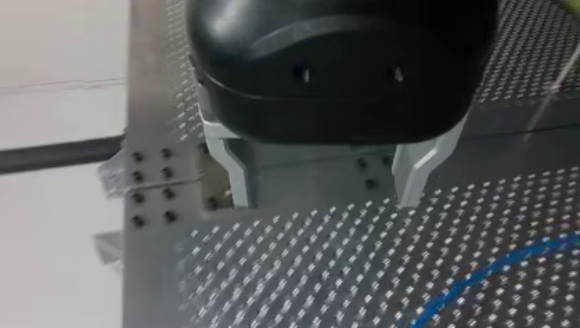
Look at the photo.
[request] Quick one: depth of the spot at (258,251)?
(1) 16.9 centimeters
(2) 25.7 centimeters
(3) 59.7 centimeters
(4) 39.2 centimeters
[reply] 4
[request] Is the spot at (492,101) or the spot at (107,35) the nearer one?
(1) the spot at (492,101)
(2) the spot at (107,35)
[reply] 1
[request] what is distance of the spot at (31,310) to the camera
(1) 20.0 centimeters
(2) 122.2 centimeters
(3) 66.9 centimeters
(4) 36.6 centimeters
[reply] 4
[request] Depth reading at the spot at (144,223)?
(1) 89.0 centimeters
(2) 40.7 centimeters
(3) 60.2 centimeters
[reply] 2
[request] how about the spot at (306,295), is it farther than 20 centimeters from the camera
(1) No
(2) Yes
[reply] 2
[request] How far is the spot at (211,284) from where the picture was taken?
(1) 25.0 centimeters
(2) 53.6 centimeters
(3) 17.1 centimeters
(4) 36.6 centimeters
[reply] 4
[request] dist the spot at (31,310) to the spot at (107,35)?
(1) 47.3 centimeters
(2) 11.1 centimeters
(3) 22.9 centimeters
(4) 97.7 centimeters
[reply] 1
